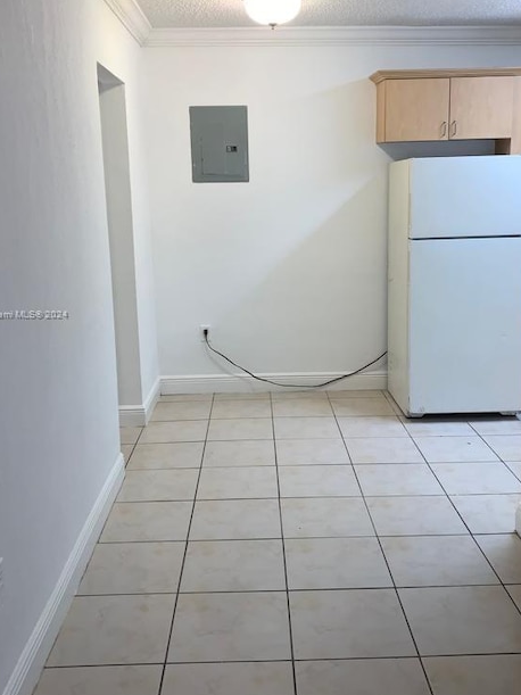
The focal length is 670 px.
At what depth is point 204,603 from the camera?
236 cm

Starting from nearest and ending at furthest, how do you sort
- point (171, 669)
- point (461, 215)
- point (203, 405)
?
point (171, 669) → point (461, 215) → point (203, 405)

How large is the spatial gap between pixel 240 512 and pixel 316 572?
22.7 inches

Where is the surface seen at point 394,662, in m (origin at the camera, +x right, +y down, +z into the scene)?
(0.40, 0.94, 2.03)

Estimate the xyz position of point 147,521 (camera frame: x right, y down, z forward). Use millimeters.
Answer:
(-487, 749, 2950)

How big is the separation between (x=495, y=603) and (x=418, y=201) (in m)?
2.30

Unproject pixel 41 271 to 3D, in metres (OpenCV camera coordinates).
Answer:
(-0.70, -0.25, 2.17)

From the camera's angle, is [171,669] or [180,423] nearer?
[171,669]

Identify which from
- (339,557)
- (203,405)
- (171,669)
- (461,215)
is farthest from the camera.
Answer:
(203,405)

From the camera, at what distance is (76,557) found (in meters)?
2.50

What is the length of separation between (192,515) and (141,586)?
1.77 feet

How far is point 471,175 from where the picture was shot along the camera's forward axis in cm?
378

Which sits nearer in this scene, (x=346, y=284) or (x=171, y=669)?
(x=171, y=669)

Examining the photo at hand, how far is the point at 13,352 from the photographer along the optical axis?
6.23 ft

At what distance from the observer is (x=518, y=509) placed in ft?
9.05

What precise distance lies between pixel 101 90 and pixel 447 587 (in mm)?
3012

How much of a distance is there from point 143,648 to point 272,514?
3.14ft

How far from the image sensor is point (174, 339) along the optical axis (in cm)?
470

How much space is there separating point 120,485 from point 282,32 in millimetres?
2918

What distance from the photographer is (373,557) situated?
261 cm

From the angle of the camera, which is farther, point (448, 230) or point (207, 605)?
point (448, 230)

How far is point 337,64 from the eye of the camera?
4261 mm

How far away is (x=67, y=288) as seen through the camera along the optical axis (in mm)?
2476
